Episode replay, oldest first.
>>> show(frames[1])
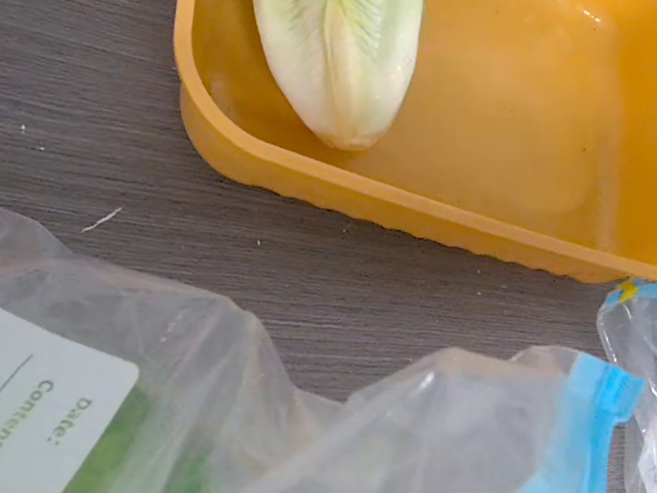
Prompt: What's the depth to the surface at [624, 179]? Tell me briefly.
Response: Estimated at 18.6 in.

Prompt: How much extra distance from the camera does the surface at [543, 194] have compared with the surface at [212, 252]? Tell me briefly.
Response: The surface at [543, 194] is farther by 3.9 in.

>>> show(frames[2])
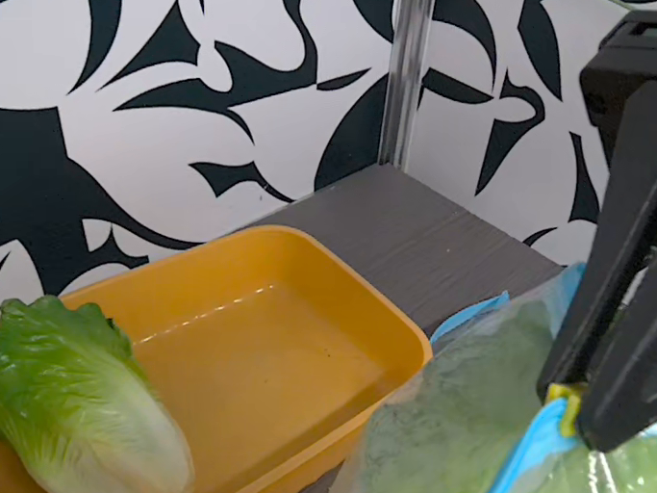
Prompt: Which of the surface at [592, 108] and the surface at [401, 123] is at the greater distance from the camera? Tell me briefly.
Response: It would be the surface at [401, 123].

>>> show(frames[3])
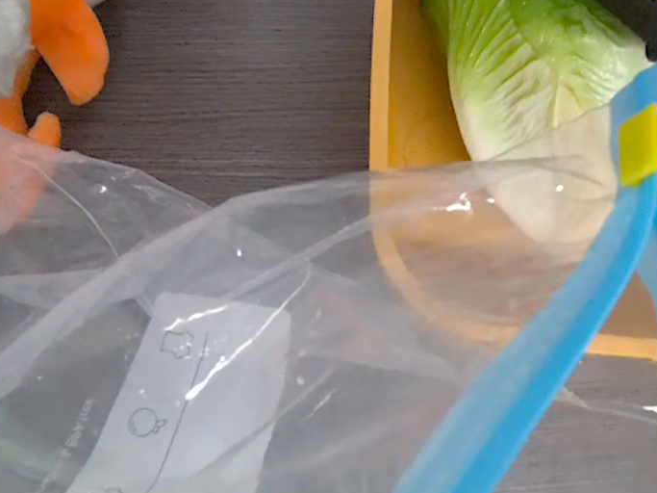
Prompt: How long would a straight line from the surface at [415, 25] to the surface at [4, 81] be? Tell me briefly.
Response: Approximately 7.6 in.

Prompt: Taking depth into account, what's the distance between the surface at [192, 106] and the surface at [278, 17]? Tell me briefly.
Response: Best guess: 2.7 in.

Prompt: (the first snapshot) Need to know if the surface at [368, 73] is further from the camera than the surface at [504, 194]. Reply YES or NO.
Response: NO

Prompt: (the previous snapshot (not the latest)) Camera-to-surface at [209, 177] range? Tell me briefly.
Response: Its depth is about 29.8 in.

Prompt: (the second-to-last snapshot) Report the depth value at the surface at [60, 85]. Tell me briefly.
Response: Depth: 23.4 in.

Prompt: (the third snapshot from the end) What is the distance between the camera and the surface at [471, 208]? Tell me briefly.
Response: Roughly 17.0 in from the viewpoint.

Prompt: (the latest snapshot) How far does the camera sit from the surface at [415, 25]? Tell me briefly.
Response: 13.6 in or so.

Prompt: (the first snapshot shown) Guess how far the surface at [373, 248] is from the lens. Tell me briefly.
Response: 15.8 in or so.

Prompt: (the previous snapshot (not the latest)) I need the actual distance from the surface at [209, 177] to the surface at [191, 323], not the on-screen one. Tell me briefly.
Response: About 7.4 in.

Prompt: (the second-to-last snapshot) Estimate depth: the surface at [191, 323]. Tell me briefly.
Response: About 24.9 in from the camera.

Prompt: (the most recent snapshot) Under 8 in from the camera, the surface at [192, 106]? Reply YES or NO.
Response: NO

